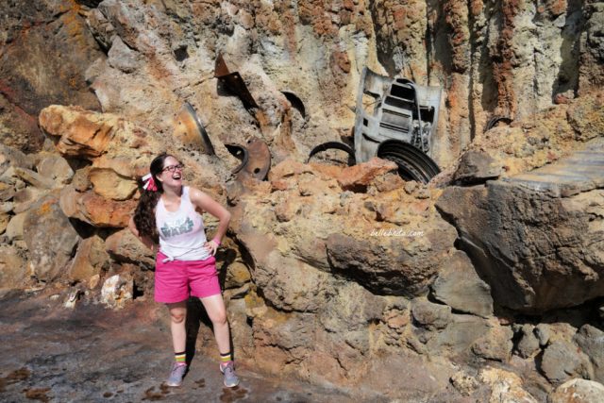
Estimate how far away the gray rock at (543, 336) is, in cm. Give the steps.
Endpoints: (543, 323), (543, 346)
Real size ≈ 15.8 cm
Apparent size = 346 − 323 = 23 px
Focal length ≈ 410 px
Depth = focal length × real size / apparent size = 410 × 15.8 / 23 = 281.7 cm
